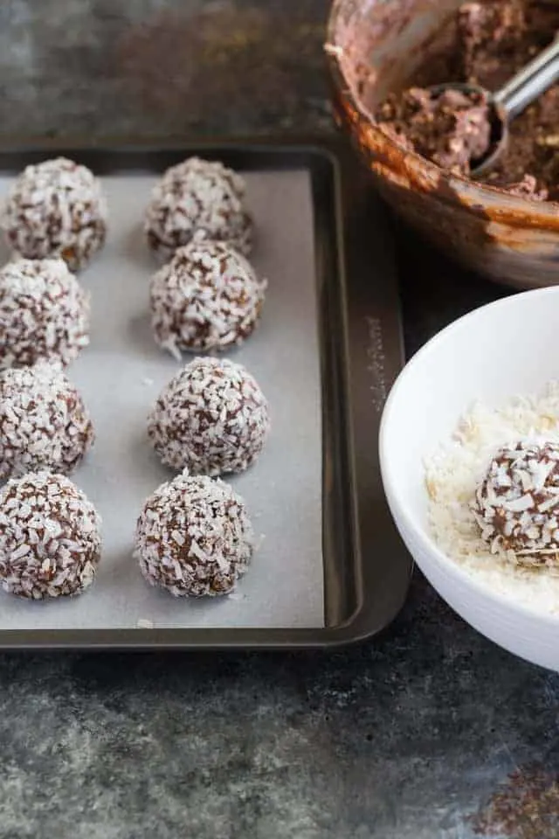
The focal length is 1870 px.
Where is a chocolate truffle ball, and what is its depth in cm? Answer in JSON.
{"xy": [194, 537], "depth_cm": 56.4}
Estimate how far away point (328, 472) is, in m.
0.60
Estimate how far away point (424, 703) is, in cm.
54.6
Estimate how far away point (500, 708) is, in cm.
54.5
